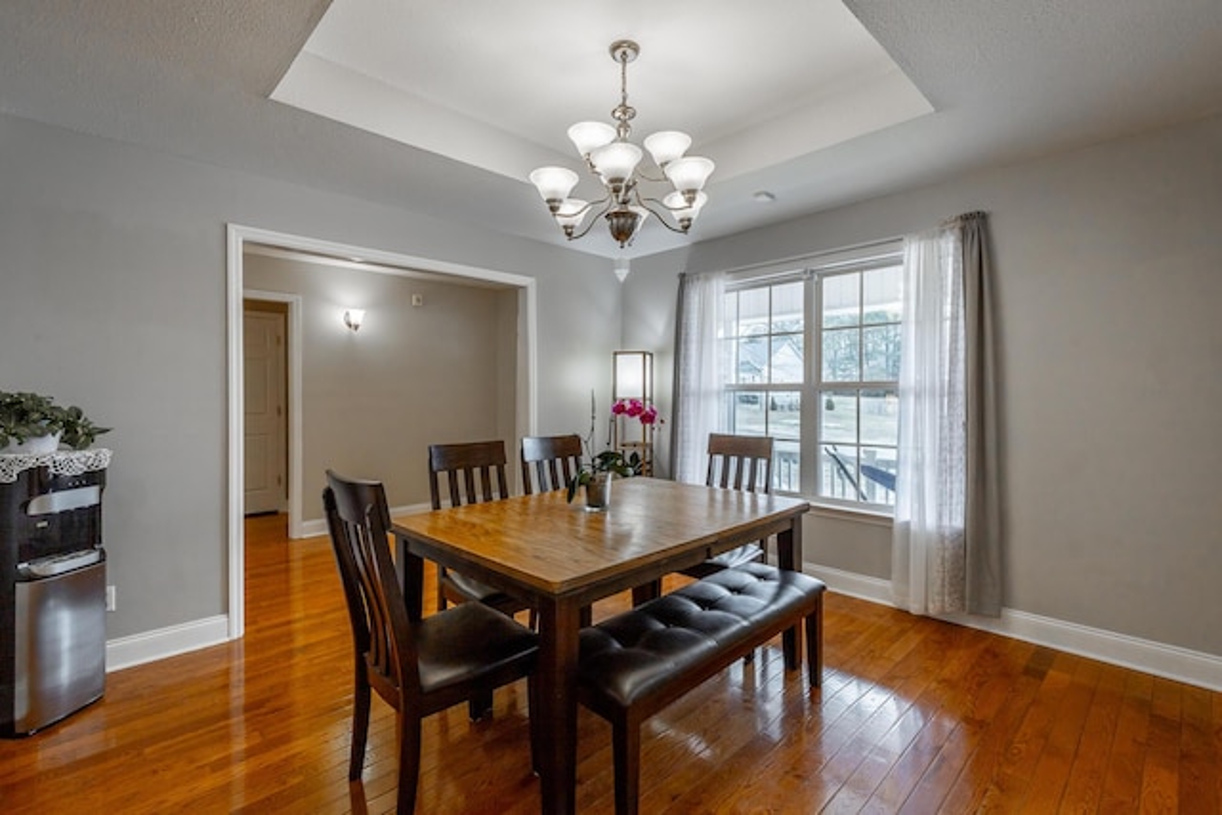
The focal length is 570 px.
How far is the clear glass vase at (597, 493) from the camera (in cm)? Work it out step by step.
Edges: (599, 472), (599, 510)
True size ≈ 16.0 cm
Size in pixels = 510 − 472 = 38 px
Depth = focal length × true size / size in pixels = 570 × 16.0 / 38 = 240.0 cm
